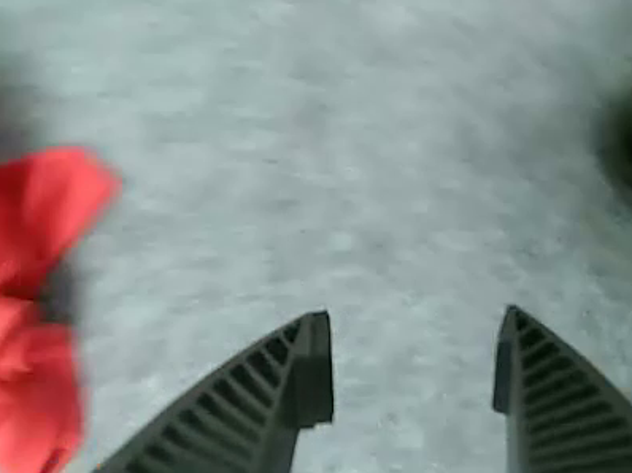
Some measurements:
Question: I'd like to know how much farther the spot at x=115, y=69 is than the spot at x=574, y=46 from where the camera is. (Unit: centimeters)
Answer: 5.0 cm behind.

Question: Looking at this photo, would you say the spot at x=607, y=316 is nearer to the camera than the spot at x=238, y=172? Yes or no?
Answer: yes

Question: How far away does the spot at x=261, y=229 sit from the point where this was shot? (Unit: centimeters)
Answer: Somewhere near 30.1 cm.

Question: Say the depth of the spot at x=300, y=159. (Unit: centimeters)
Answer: Somewhere near 30.1 cm.

